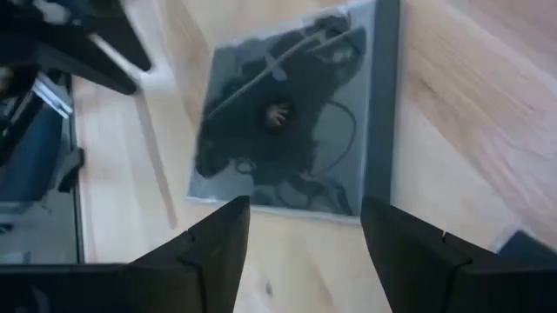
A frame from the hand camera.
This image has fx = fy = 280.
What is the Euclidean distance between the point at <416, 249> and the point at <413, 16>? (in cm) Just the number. 13
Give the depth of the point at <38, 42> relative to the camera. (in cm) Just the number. 17
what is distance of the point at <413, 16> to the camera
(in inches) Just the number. 6
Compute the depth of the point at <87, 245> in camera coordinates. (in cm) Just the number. 29
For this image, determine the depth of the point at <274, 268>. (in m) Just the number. 0.16
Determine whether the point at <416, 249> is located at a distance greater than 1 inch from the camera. Yes
